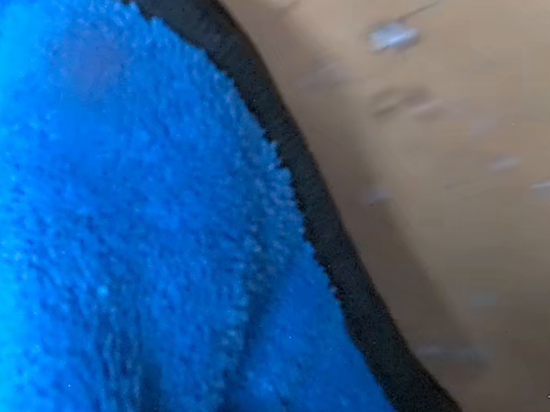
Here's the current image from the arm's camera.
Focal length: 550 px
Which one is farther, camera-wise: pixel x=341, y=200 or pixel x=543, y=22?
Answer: pixel x=543, y=22
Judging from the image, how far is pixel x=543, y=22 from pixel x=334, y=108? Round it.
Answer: 2 inches
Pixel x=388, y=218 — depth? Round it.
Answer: 6 inches
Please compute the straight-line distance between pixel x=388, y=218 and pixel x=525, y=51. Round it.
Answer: 2 inches
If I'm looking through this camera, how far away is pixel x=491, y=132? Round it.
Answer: 6 inches
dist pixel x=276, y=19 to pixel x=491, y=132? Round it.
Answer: 2 inches
